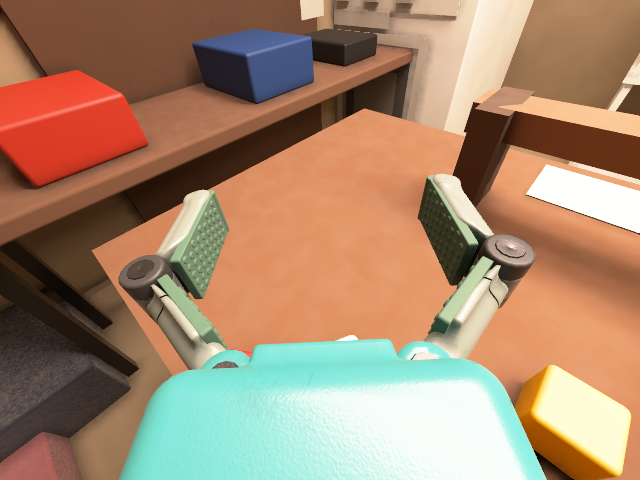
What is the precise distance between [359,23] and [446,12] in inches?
16.80

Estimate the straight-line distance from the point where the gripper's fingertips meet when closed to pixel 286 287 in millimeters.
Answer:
248

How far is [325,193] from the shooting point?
1.659 ft

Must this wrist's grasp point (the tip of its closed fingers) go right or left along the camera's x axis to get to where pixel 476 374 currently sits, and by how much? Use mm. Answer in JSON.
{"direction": "right", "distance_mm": 29}

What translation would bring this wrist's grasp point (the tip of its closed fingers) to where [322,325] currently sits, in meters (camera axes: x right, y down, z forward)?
(0.002, 0.118, 0.190)

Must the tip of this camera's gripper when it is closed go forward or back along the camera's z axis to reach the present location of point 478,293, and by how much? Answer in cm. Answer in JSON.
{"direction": "back", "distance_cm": 5.5}

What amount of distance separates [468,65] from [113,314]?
1897 millimetres

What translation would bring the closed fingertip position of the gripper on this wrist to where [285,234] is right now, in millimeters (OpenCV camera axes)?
(-55, 9, 301)

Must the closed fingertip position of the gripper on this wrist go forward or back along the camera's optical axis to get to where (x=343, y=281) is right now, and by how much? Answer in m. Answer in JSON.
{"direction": "forward", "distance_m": 0.232}

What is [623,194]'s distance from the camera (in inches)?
17.94

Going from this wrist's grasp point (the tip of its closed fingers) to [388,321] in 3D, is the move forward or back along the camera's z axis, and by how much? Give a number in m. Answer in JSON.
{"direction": "forward", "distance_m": 0.189}

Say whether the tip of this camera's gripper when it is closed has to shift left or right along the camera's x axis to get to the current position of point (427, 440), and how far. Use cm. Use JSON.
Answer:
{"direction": "right", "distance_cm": 1.7}

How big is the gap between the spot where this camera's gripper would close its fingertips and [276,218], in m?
0.337

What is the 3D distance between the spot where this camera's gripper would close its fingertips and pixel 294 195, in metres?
0.379

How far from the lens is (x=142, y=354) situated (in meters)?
1.087

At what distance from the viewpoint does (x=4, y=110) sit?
583 mm

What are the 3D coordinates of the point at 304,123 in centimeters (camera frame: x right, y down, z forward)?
(-8.8, -66.2, 158.1)

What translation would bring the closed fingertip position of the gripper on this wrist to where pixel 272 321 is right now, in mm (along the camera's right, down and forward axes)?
(-57, 115, 197)

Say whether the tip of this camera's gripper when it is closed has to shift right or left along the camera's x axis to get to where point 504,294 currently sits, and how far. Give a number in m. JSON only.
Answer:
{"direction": "right", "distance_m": 0.059}

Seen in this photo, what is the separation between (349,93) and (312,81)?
700 mm
